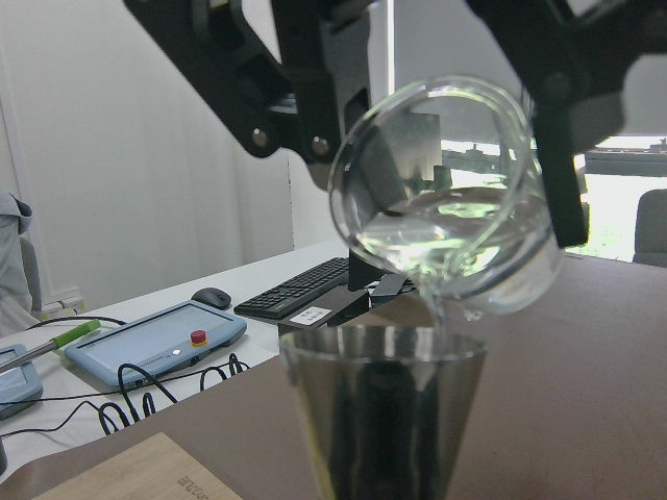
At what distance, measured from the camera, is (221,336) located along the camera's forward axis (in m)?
0.967

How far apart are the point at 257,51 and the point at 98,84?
2534mm

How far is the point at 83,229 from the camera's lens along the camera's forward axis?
238.0 centimetres

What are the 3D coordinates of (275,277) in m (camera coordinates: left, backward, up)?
(0.169, -1.396, -0.072)

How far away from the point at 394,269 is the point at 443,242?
16mm

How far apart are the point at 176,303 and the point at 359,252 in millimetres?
1156

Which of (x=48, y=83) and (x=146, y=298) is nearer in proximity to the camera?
(x=146, y=298)

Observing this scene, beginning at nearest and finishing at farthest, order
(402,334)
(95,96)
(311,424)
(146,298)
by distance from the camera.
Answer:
(311,424) → (402,334) → (146,298) → (95,96)

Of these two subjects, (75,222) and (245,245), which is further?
(245,245)

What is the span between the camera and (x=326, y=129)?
13.8cm

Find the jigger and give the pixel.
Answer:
(379, 417)

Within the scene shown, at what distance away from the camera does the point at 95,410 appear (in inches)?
30.90

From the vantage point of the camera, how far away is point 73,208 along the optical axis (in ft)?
7.636

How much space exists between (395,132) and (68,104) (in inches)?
99.08

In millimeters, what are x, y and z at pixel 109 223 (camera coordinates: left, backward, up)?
(1141, -2466, 149)

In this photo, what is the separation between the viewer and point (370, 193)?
140 millimetres

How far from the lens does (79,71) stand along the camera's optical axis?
223.8 centimetres

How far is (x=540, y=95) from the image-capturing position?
11.0cm

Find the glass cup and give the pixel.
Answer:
[459,245]
